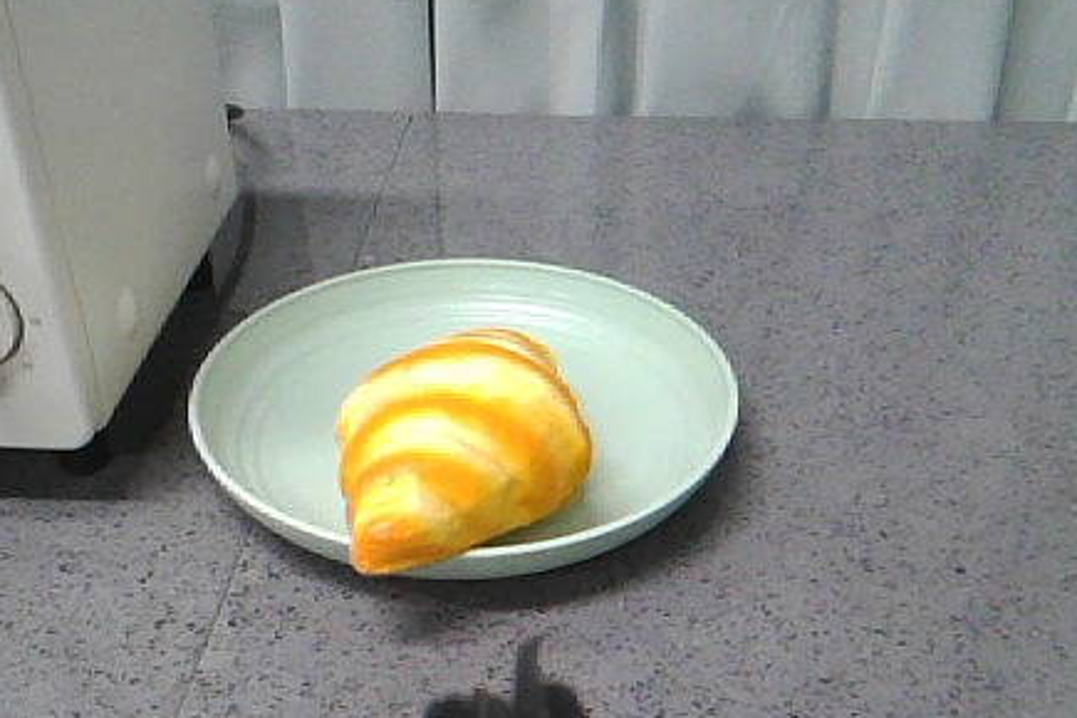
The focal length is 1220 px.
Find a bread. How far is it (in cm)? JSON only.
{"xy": [459, 449], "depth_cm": 35.7}
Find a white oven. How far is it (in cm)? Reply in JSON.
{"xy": [23, 137], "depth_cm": 34.7}
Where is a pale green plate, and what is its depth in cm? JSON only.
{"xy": [652, 372], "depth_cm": 47.4}
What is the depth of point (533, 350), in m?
0.42
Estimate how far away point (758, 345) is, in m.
0.51
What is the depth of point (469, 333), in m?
0.42
